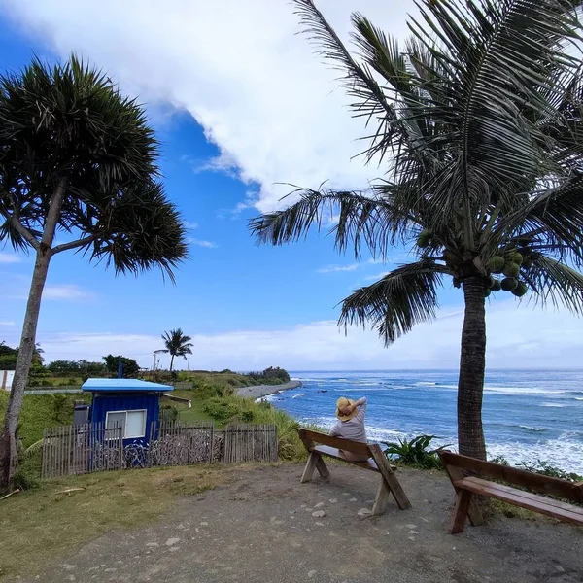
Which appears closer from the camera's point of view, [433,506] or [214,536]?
[214,536]

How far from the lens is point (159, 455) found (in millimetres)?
7566

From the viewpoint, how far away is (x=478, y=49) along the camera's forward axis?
8.86 feet

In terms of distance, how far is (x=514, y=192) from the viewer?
3959mm

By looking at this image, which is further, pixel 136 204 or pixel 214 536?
pixel 136 204

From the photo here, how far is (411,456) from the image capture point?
7.38 metres

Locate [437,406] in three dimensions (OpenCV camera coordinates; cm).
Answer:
(1746, 1375, 4822)

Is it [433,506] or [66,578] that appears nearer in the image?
[66,578]

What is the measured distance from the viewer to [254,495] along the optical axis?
18.3ft

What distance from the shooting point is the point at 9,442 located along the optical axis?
19.0ft

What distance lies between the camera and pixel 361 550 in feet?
12.3

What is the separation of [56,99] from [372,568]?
6.98 m

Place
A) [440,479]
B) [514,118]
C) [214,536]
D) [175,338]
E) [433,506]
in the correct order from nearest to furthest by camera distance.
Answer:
[514,118], [214,536], [433,506], [440,479], [175,338]

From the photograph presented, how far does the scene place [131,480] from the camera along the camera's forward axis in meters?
6.41

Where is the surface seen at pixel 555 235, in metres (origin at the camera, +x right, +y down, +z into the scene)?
(3.32, -0.70, 5.09)

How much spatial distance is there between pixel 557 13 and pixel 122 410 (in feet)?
30.1

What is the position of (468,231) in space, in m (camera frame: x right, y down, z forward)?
(2.11, -0.71, 4.80)

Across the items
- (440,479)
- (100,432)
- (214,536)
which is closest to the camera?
(214,536)

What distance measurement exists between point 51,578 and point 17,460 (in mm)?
3401

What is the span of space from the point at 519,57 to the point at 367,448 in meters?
3.98

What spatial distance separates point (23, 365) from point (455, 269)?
6422 mm

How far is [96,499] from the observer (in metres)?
5.38

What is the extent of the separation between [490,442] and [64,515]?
22.2 m
